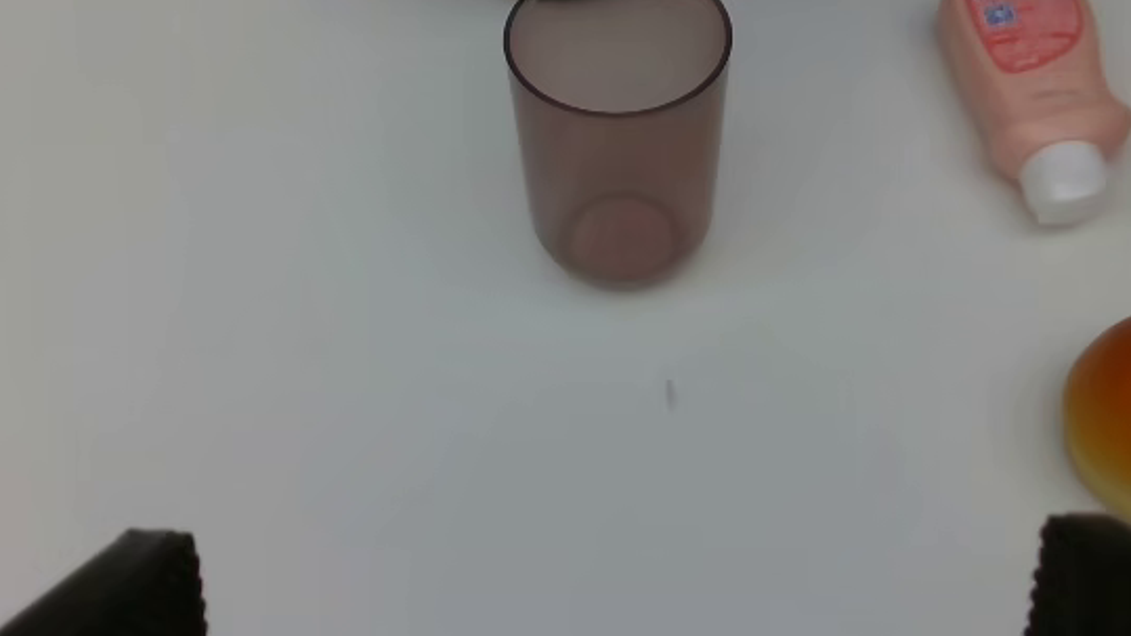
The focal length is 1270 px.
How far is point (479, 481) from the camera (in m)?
0.39
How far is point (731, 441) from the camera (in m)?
0.40
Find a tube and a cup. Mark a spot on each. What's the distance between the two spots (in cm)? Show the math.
Tube: pixel (1031, 89), depth ~ 44.2 cm
Cup: pixel (615, 120), depth ~ 35.7 cm
Offset in the image plane ~ 14.7 cm
Depth offset = 44.2 - 35.7 = 8.5 cm
Distance = sqrt(offset in the image plane**2 + depth offset**2) = sqrt(14.7**2 + 8.5**2) = 17.0 cm
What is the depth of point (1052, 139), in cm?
43.0
